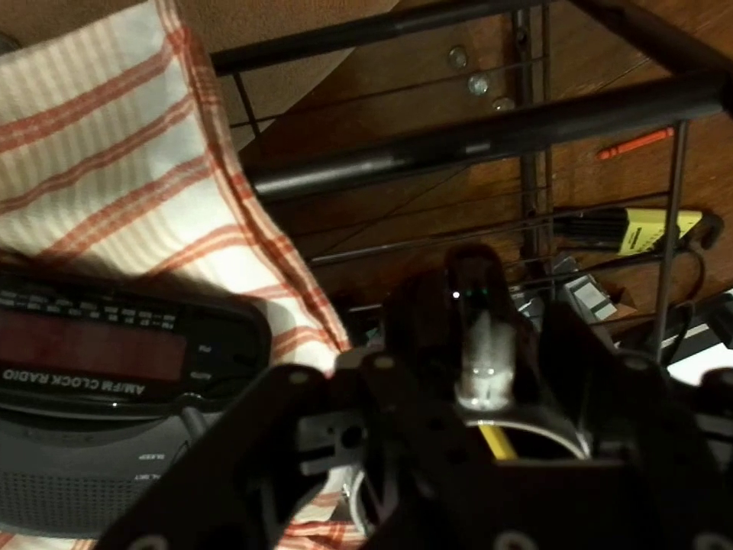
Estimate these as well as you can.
Pixel (207, 460) sits 93 mm from the camera.
Straight-line distance, pixel (404, 508) to the handle near (486, 359): 70 mm.
The camera sees the handle near (486, 359) at a depth of 150 mm.
By my estimate, pixel (209, 257) is 209 mm from the camera.
From the lens, pixel (15, 478) is about 198 mm away.
